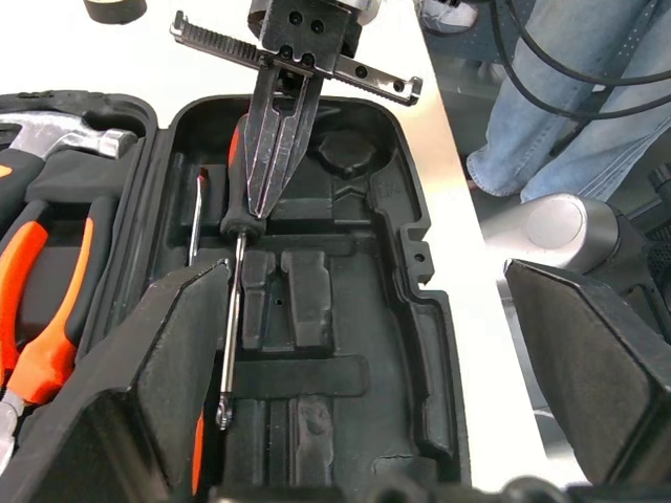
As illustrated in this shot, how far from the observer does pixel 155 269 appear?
0.630ft

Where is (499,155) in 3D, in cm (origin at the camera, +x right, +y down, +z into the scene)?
(37.6, -22.2, 93.8)

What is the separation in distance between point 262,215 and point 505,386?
14.3 centimetres

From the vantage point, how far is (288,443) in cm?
16.2

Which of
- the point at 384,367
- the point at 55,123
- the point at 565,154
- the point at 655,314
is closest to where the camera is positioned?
the point at 384,367

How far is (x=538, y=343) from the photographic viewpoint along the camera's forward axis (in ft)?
0.290

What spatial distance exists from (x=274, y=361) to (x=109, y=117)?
0.181m

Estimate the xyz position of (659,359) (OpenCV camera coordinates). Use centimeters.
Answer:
(4.8, 1.6, 6.0)

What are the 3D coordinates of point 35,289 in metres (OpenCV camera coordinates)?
(-0.137, 0.017, 0.187)

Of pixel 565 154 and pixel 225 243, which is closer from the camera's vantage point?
pixel 225 243

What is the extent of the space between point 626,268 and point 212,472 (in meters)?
0.368

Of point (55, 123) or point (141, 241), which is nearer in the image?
point (141, 241)

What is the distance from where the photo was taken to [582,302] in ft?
0.242

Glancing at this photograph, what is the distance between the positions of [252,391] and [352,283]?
0.072m

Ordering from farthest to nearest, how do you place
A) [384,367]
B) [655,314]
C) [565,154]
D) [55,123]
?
[565,154] → [655,314] → [55,123] → [384,367]

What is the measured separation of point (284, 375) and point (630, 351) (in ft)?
0.472

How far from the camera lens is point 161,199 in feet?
0.684

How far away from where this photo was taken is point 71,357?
16.8cm

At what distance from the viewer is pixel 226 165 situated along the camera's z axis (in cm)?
23.9

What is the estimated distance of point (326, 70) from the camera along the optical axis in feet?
0.596

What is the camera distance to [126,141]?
23.5cm

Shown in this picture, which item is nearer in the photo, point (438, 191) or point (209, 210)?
point (209, 210)

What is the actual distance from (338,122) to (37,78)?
21.3 cm
